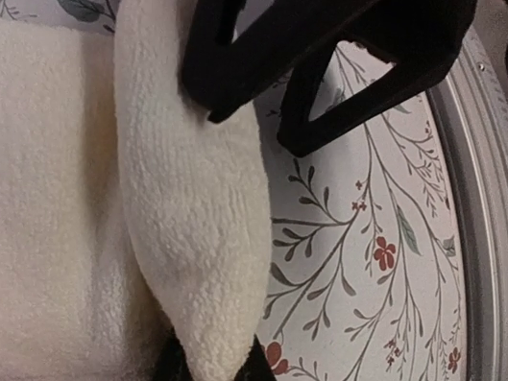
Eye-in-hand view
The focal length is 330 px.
Query: Estimate depth: the cream terry towel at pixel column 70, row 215.
Result: 4 inches
Query: Looking at the wrist feed, should the fingers be moved up or down to point at the cream terry towel?
Result: Up
